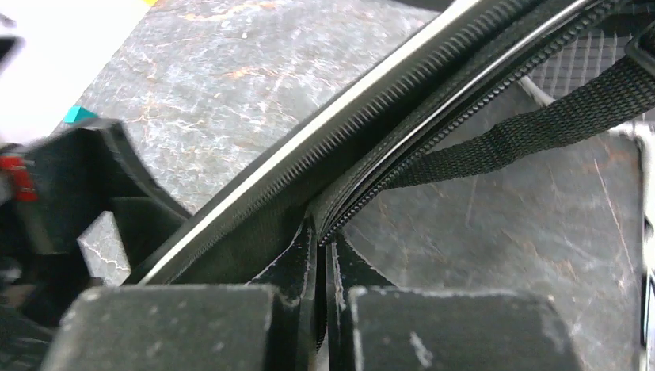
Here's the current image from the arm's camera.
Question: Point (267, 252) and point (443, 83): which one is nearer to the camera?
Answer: point (443, 83)

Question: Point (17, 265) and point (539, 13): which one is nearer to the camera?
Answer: point (539, 13)

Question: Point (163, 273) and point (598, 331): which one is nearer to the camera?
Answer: point (163, 273)

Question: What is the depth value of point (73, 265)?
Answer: 17.2 centimetres

